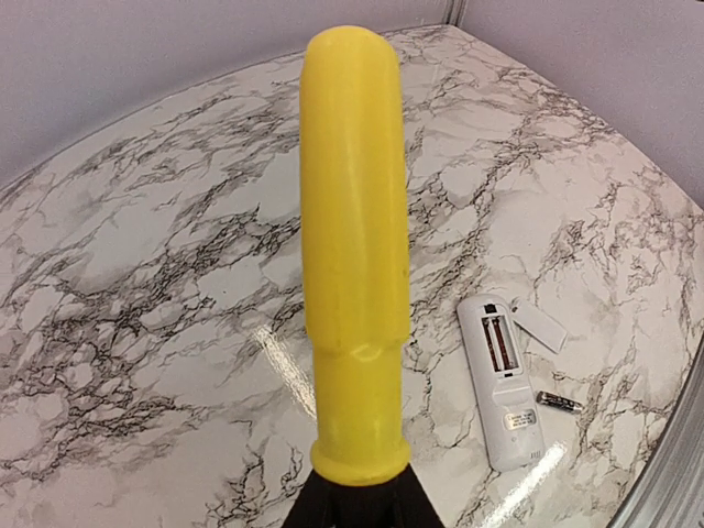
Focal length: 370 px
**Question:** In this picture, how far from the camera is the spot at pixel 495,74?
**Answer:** It's roughly 55.4 cm from the lens.

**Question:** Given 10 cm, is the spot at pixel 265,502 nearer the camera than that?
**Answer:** No.

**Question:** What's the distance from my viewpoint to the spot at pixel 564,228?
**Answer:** Estimated at 36.9 cm.

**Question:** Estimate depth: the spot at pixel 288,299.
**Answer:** 29.8 cm or so.

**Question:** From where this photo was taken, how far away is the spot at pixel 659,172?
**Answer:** 47.1 cm from the camera.

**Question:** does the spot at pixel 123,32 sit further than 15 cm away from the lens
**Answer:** Yes.

